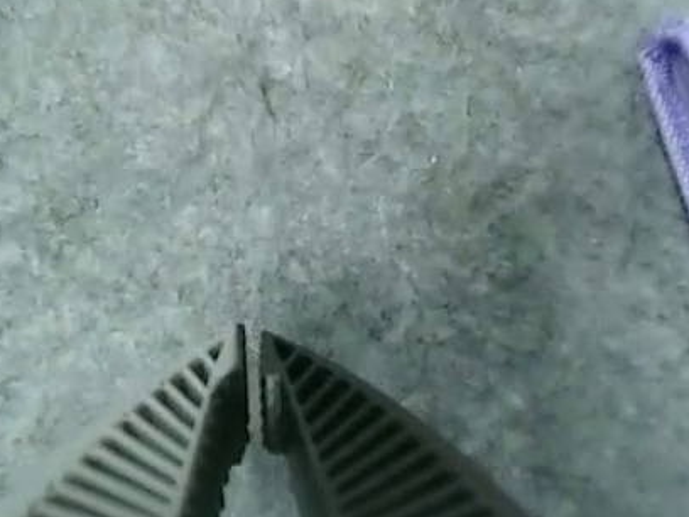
Checking: how far is the point at <488, 49> from my camera right now? 17.9cm.
Checking: how far is the point at <402, 22> from my camera right now? 18.0cm.
Checking: how far is the point at <531, 414> from my camera right now? 15.7cm.
